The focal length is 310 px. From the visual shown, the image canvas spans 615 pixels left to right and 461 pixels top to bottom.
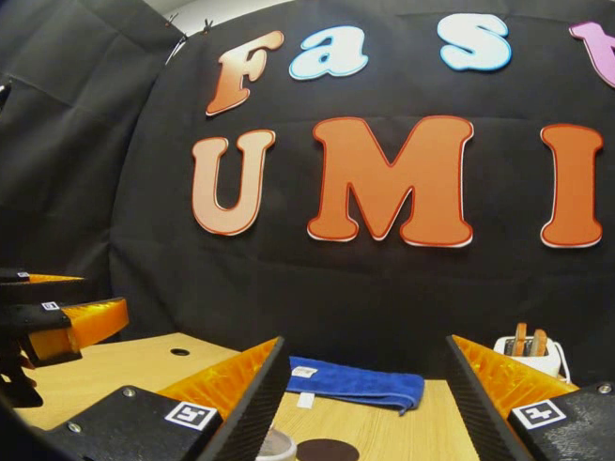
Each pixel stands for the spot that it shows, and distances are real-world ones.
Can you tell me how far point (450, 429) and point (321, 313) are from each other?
0.399 metres

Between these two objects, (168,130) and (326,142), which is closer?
(326,142)

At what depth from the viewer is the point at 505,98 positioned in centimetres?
49.4

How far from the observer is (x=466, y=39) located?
0.534 meters

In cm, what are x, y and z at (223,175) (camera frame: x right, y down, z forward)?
(-23.6, -16.8, 79.8)

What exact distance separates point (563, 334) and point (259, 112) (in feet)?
3.230

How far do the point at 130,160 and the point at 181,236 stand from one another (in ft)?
1.462

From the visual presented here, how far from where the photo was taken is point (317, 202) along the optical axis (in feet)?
2.212

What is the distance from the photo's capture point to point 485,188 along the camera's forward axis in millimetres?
515

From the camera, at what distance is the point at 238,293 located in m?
0.754

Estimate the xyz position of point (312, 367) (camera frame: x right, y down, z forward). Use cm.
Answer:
(-0.3, 35.8, 62.9)

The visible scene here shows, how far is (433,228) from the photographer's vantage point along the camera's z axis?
560 mm

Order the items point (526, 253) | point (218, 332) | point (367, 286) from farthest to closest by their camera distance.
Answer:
point (218, 332), point (367, 286), point (526, 253)

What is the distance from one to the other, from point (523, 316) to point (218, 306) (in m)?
0.749

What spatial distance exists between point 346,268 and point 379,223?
130 millimetres

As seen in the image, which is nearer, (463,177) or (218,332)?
(463,177)

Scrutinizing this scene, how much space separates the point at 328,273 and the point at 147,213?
65.8cm

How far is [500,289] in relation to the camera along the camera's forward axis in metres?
0.500

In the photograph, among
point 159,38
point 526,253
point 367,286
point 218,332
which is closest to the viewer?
point 526,253

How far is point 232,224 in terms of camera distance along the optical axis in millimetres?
771

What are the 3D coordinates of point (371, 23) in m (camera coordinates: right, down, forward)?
(0.150, -0.674, 0.653)

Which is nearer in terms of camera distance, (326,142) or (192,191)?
(326,142)

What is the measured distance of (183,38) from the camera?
3.528ft
